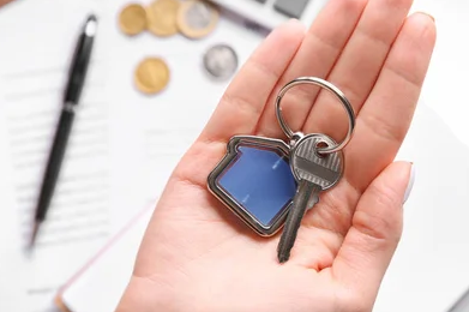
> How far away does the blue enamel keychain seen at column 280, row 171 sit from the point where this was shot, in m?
Depth: 0.448 m.
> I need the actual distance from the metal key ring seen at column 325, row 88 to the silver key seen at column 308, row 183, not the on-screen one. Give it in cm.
Estimated: 4.1 cm.
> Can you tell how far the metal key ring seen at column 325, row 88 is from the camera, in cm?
That's 44.0 cm.
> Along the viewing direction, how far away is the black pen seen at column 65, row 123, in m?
Maybe 0.498 m.
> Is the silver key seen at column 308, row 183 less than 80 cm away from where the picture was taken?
yes
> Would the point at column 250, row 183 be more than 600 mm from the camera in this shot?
no
